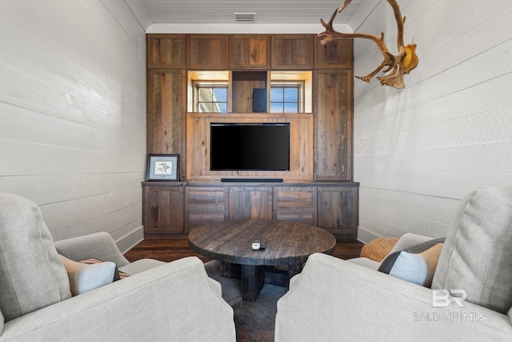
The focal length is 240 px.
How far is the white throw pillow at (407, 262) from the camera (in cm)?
80.7
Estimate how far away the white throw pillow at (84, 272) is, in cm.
77.6
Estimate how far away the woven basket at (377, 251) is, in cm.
183.8
